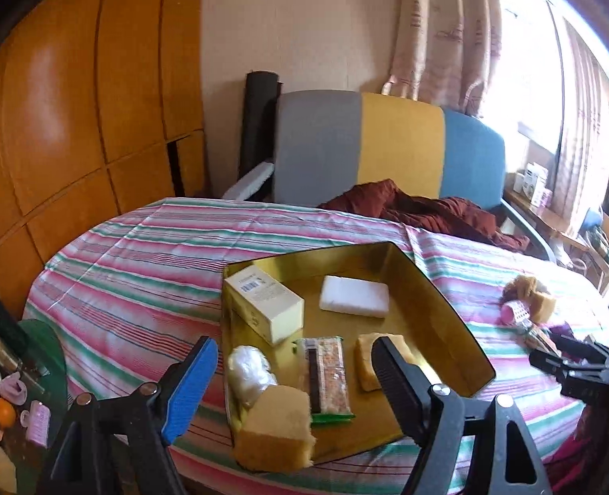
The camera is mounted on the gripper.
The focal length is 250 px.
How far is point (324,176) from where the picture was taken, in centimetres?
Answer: Measured from the camera, point (324,176) is 106.1 centimetres away.
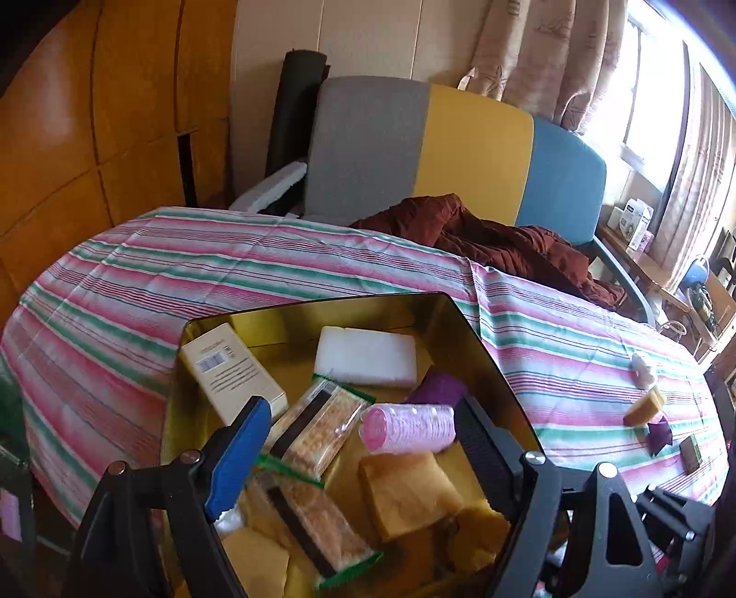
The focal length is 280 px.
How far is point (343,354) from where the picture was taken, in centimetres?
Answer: Measured from the camera, point (343,354) is 26.9 centimetres away.
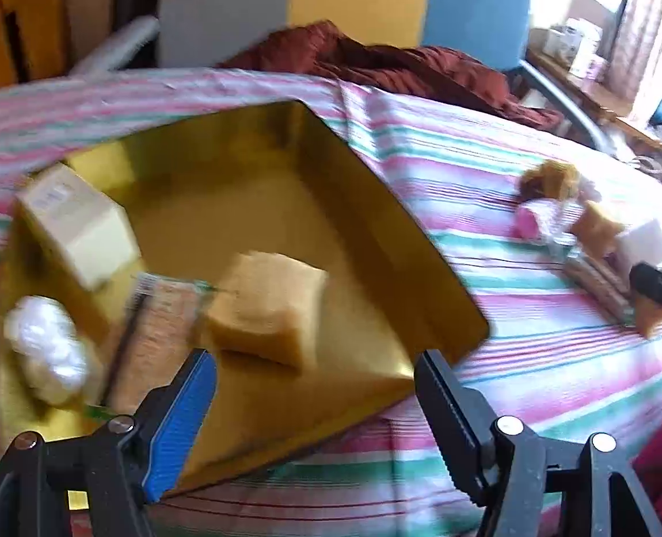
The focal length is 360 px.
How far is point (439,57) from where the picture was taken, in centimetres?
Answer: Measured from the camera, point (439,57) is 57.7 centimetres away.
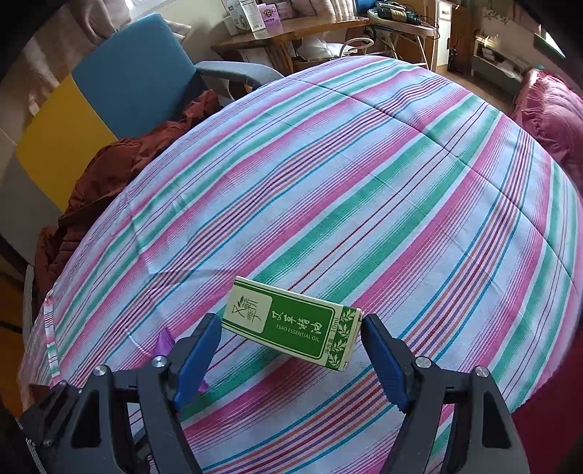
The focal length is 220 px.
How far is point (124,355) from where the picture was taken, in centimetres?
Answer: Measured from the camera, point (124,355) is 17.3 centimetres away.
